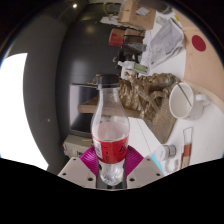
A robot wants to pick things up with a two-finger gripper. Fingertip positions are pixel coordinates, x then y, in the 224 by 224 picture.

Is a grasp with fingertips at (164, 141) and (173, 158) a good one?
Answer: Yes

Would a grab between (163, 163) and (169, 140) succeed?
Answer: Yes

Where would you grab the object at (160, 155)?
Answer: [[165, 163], [166, 141]]

